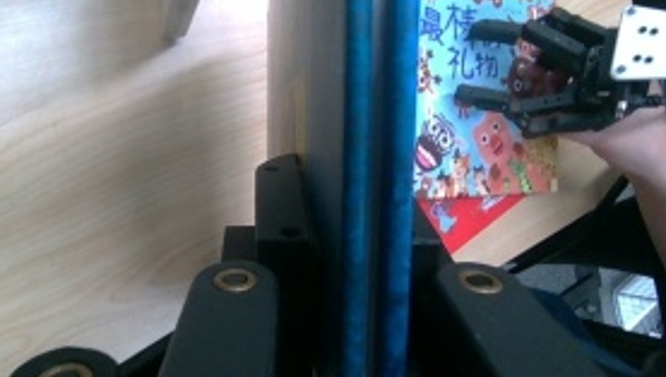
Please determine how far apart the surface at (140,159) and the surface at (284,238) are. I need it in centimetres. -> Best guess: 28.1 cm.
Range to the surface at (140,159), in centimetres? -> Close to 33.7 cm.
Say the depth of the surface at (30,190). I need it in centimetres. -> About 29.8 cm from the camera.
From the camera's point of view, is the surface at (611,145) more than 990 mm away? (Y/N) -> N.
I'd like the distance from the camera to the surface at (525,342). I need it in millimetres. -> 65 mm or so.
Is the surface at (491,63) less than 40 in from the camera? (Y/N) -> Y.
